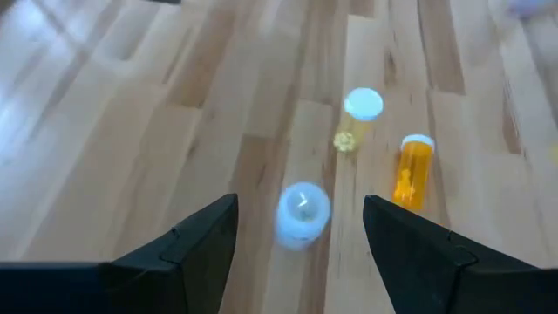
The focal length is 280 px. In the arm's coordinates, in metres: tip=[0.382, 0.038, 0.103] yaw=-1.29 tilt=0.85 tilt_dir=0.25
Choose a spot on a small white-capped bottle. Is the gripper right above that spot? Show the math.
Small white-capped bottle: at (303, 215)
Going straight down, the gripper lands at: (288, 260)
Offset right in the image: about 0.006 m
Offset up in the image: about 0.017 m
Image right, in the arm's axes = (cos(yaw), sin(yaw)) = (cos(-1.29), sin(-1.29)) = (0.277, -0.961)
Image up, in the arm's axes = (-sin(yaw), cos(yaw)) = (0.961, 0.277)
Move = offset right * image right + offset up * image up = 0.006 * (0.277, -0.961) + 0.017 * (0.961, 0.277) = (0.018, -0.001) m
Target = tip + move = (0.382, 0.038) + (0.018, -0.001) = (0.400, 0.037) m
Distance to move = sqrt(0.018^2 + (-0.001)^2) = 0.018 m
Lined up (within 0.02 m)? 0.018 < 0.02, so yes
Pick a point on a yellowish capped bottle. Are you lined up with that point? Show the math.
Yellowish capped bottle: at (361, 111)
Going straight down, the gripper lands at: (288, 260)
Offset right in the image: about 0.051 m
Offset up in the image: about 0.094 m
Image right, in the arm's axes = (cos(yaw), sin(yaw)) = (cos(-1.29), sin(-1.29)) = (0.277, -0.961)
Image up, in the arm's axes = (-sin(yaw), cos(yaw)) = (0.961, 0.277)
Move = offset right * image right + offset up * image up = 0.051 * (0.277, -0.961) + 0.094 * (0.961, 0.277) = (0.104, -0.023) m
Target = tip + move = (0.382, 0.038) + (0.104, -0.023) = (0.486, 0.015) m
Distance to move = sqrt(0.104^2 + (-0.023)^2) = 0.107 m
Lined up (within 0.02 m)? 0.107 >= 0.02, so no
